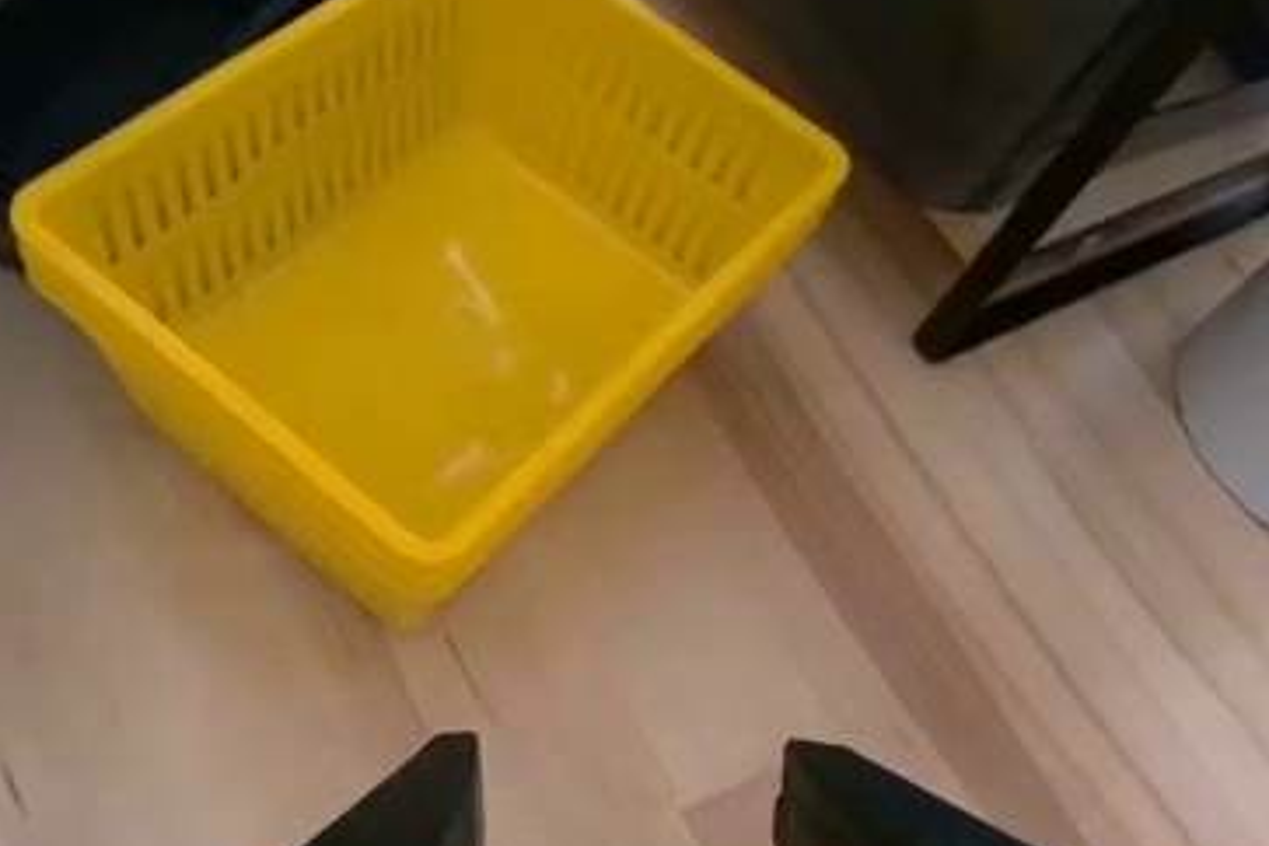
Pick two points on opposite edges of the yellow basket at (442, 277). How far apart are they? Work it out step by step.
Actual size ≈ 12.1 cm
Edge pixels: (256, 45), (630, 418)
Size in the image = sqrt((630 - 256)^2 + (418 - 45)^2) = 528 px
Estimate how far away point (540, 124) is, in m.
0.321
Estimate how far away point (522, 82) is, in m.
0.314
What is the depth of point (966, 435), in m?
0.332
